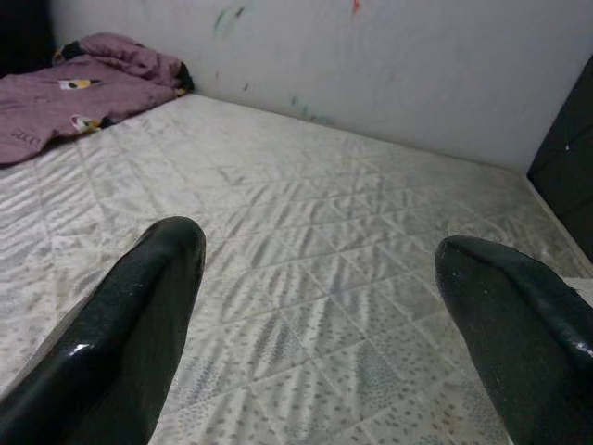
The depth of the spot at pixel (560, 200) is 1.038m.
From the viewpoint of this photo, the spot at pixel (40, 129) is 0.912m away.
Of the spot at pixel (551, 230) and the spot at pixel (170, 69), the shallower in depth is the spot at pixel (551, 230).
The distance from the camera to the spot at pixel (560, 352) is 0.060m.
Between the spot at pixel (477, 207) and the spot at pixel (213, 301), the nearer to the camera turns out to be the spot at pixel (213, 301).
